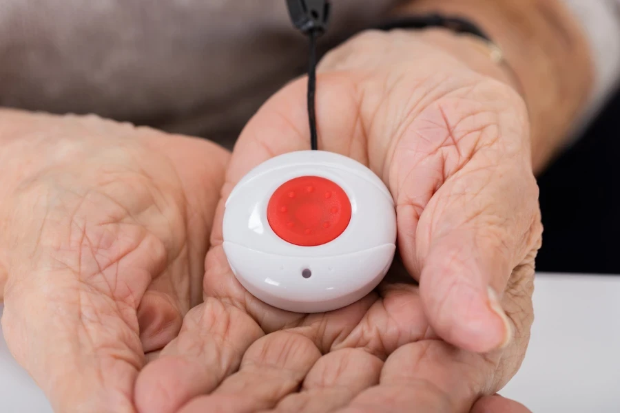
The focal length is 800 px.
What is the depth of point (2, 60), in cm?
26.9
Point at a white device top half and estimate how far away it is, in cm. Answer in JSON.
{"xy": [310, 230], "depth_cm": 20.4}
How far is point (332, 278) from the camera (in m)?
0.20
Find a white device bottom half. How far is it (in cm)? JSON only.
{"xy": [310, 277], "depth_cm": 19.7}
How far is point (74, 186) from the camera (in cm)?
21.3
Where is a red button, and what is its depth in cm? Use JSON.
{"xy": [308, 211], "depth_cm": 20.8}
